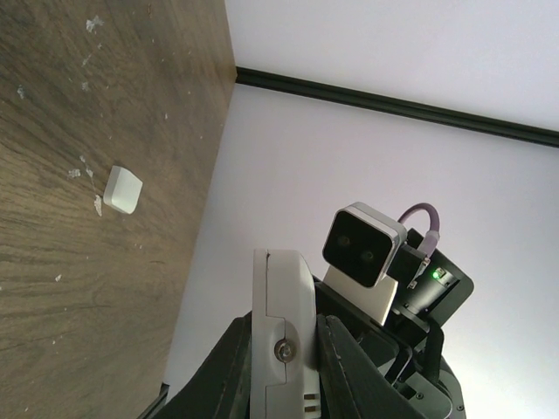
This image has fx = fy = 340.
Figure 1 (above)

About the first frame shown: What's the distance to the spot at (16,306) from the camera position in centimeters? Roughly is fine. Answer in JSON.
{"estimate_cm": 23}

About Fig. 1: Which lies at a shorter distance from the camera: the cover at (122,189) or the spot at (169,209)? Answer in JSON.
{"estimate": "cover at (122,189)"}

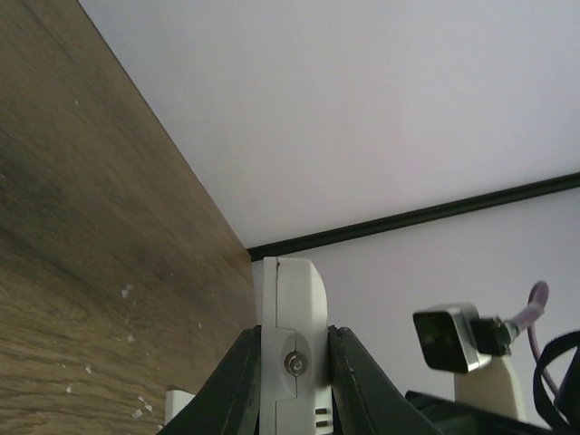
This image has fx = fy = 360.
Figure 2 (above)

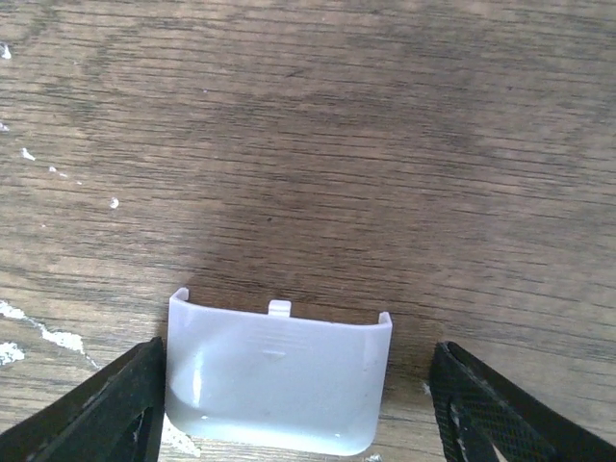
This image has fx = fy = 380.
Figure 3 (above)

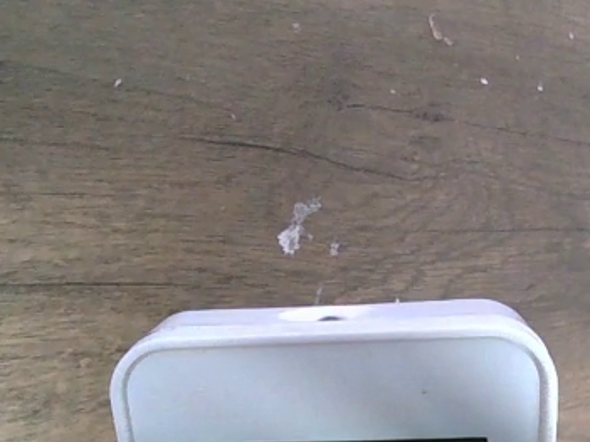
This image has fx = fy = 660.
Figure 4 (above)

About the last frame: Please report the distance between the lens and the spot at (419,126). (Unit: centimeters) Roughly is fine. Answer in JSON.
{"estimate_cm": 25}

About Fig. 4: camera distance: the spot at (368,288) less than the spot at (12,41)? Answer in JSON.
{"estimate": false}

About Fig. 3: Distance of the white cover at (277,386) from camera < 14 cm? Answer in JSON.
{"estimate": true}

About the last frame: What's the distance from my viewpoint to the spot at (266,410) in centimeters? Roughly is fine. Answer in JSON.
{"estimate_cm": 8}

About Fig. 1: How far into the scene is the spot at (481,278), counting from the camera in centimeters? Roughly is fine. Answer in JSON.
{"estimate_cm": 78}

